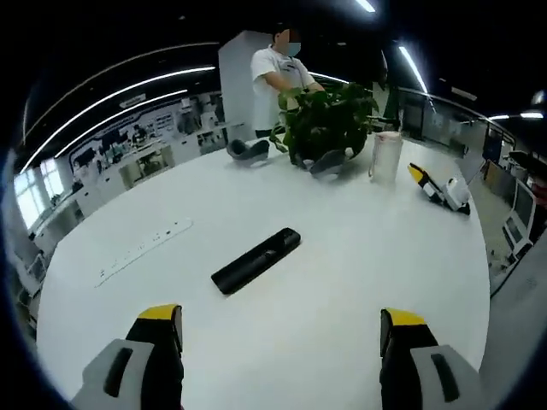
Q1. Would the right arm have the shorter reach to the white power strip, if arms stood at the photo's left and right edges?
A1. No.

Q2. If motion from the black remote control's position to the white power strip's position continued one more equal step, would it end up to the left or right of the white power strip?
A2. Left.

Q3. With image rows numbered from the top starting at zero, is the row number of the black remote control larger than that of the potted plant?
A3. Yes.

